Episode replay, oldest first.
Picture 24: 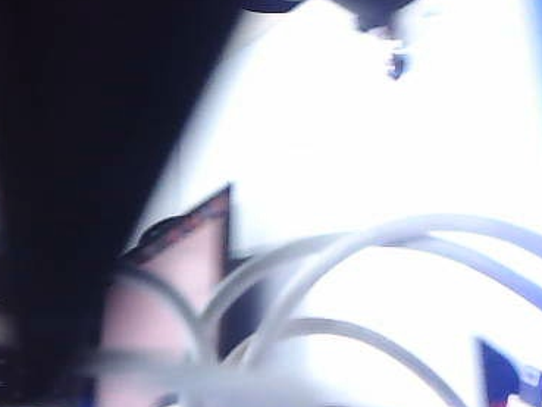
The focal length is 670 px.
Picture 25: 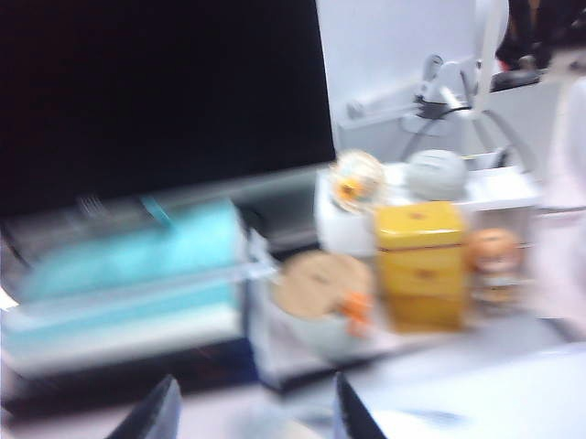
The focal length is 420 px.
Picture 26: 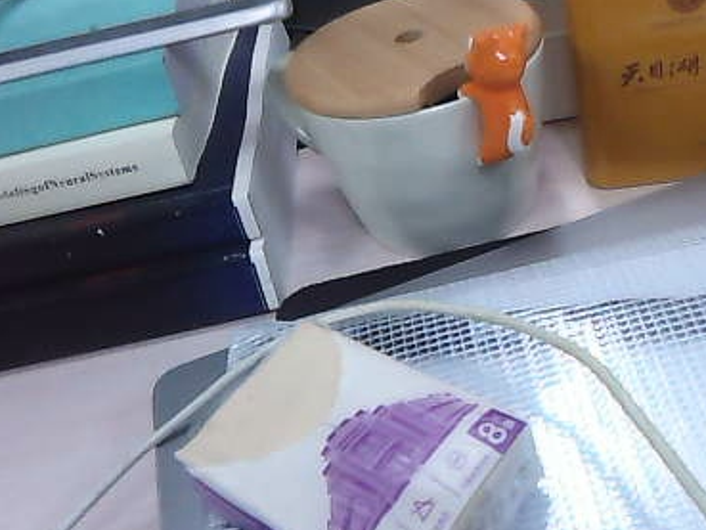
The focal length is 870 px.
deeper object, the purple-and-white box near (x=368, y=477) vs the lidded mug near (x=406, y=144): lidded mug
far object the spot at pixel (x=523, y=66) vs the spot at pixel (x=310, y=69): spot at pixel (x=310, y=69)
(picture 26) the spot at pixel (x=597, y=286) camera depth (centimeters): 27
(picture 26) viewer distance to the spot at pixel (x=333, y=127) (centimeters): 32
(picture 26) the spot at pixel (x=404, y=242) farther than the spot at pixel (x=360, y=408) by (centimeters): 14
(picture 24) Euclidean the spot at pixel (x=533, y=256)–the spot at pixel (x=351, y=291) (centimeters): 12
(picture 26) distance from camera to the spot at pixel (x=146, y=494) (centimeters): 30
